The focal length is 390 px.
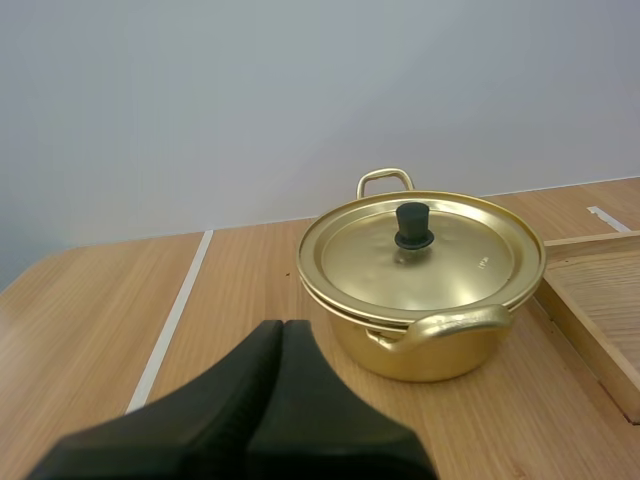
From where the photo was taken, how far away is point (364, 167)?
0.463 meters

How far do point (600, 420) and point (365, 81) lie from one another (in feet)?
1.148

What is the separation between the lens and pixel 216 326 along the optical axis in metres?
0.340

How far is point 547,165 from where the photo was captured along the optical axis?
0.471 meters

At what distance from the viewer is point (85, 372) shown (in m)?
0.310

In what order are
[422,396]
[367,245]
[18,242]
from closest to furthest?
[422,396] < [367,245] < [18,242]

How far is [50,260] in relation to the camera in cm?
48.1

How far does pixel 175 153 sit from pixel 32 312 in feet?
0.720

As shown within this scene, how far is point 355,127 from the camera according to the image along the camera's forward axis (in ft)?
1.431

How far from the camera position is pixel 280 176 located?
18.32 inches

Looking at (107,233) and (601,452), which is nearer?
(601,452)

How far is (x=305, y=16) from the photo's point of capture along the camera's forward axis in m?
0.373

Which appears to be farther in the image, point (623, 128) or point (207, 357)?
point (623, 128)

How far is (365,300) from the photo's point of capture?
0.241 meters

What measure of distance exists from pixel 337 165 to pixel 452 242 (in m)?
0.220

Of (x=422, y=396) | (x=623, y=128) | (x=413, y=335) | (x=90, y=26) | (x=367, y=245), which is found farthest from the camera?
(x=623, y=128)

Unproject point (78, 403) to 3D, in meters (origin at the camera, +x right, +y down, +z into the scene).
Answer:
(-0.183, 0.121, 0.284)

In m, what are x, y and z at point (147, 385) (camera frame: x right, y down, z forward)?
(-0.136, 0.111, 0.291)

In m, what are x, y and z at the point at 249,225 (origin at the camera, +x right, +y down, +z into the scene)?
(-0.099, -0.017, 0.498)

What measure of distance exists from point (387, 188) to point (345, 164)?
0.062 metres

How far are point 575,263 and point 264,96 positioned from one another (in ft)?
1.122

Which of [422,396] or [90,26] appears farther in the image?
[90,26]

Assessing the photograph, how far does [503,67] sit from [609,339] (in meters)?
0.287
